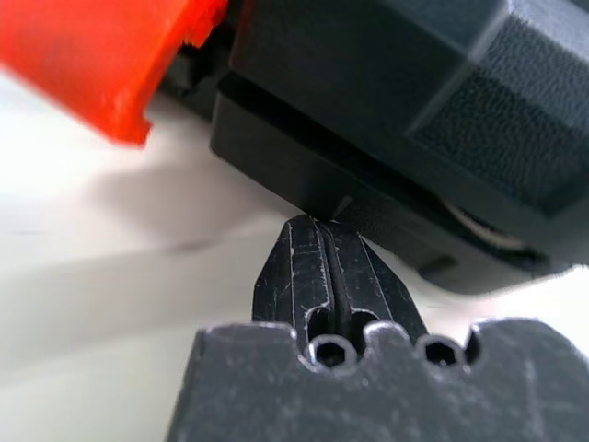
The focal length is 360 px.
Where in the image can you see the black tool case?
(386, 120)

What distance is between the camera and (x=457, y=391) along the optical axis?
0.146 ft

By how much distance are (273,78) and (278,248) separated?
32 millimetres

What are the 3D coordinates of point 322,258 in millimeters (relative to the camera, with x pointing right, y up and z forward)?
(6, -8, 70)

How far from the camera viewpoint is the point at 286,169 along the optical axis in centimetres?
8.2

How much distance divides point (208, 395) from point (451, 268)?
67 millimetres

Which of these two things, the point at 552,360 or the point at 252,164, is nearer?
the point at 552,360

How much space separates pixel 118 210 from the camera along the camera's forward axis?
0.093 metres

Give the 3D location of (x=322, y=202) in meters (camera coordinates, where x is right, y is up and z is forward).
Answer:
(0.007, 0.004, 0.086)

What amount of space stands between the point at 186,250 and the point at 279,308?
0.130ft

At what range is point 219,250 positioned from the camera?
0.093 metres

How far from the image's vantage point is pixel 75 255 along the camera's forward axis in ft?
0.279

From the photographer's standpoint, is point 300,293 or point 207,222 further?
point 207,222

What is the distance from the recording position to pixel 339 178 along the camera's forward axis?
0.248ft

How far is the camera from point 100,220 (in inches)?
3.60

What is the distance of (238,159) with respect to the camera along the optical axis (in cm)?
8.8

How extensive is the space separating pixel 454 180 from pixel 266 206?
5.1 centimetres

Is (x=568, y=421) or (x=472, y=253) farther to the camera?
(x=472, y=253)
